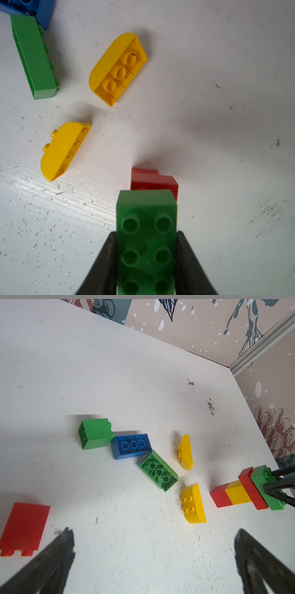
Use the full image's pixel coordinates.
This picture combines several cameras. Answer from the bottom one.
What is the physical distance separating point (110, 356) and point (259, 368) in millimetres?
667

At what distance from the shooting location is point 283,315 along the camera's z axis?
1.914 ft

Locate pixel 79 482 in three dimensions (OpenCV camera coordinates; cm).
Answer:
(-9.4, 4.6, 23.3)

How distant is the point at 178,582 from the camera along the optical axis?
0.825ft

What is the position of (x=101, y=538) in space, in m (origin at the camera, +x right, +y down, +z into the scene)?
(-0.060, 0.112, 0.221)

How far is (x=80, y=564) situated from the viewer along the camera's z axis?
0.201 m

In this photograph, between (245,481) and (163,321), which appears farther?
(163,321)

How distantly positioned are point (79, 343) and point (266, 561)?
39.6 cm

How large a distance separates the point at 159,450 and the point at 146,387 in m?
0.150

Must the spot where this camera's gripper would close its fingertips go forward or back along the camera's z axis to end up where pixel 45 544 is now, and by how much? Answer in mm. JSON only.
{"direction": "forward", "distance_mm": 95}

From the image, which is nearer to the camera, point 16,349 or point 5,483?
point 5,483

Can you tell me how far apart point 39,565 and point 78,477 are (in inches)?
6.76

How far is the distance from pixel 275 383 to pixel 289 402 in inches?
3.60

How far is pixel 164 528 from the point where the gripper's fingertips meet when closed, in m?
0.193

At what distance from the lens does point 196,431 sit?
0.420 m

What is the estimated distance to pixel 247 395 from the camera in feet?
2.423

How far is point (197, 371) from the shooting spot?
550 millimetres

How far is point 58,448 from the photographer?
9.27 inches

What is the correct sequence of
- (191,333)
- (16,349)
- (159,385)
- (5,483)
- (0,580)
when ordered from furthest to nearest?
1. (191,333)
2. (159,385)
3. (16,349)
4. (5,483)
5. (0,580)

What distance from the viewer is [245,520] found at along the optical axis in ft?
1.272

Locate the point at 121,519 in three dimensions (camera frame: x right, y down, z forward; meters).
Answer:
(-0.037, 0.098, 0.244)

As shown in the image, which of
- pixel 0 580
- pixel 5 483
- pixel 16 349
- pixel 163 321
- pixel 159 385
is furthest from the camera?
pixel 163 321

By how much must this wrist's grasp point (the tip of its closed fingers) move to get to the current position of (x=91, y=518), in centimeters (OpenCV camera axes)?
(-7.7, 4.1, 12.8)

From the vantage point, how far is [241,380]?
0.760 metres

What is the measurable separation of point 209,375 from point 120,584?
2.011 feet

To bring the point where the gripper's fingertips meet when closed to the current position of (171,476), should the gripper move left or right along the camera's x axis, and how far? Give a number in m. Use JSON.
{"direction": "right", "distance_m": 0.039}
